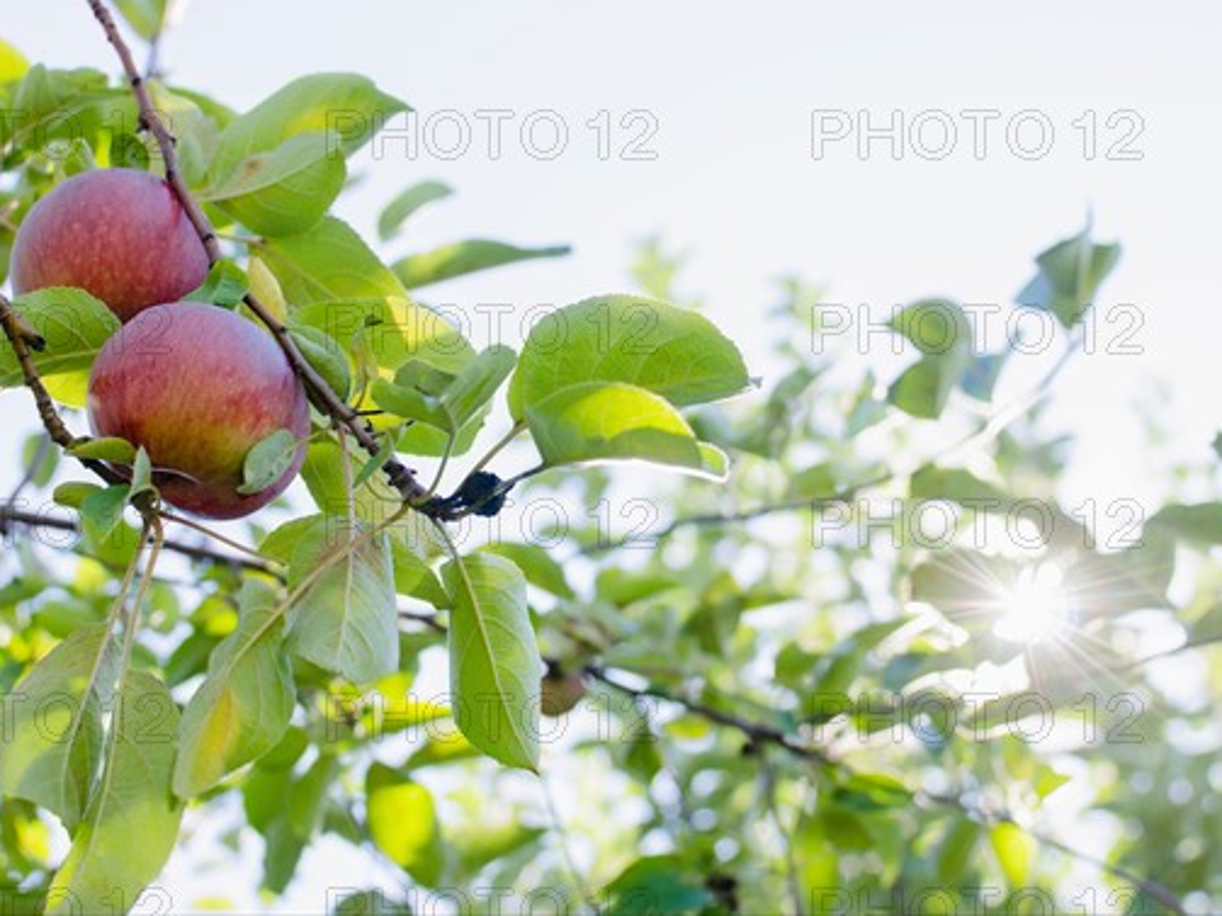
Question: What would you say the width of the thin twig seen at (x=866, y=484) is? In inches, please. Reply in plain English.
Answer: The estimated width of the thin twig seen at (x=866, y=484) is 0.2in.

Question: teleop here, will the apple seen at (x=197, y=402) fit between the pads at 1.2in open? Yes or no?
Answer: No.

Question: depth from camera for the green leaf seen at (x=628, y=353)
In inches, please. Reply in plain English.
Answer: The distance from the camera to the green leaf seen at (x=628, y=353) comes out to 27.1in.

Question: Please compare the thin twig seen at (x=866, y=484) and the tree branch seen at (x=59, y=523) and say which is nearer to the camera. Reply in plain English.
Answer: Between the thin twig seen at (x=866, y=484) and the tree branch seen at (x=59, y=523), the one closer to the camera is the tree branch.

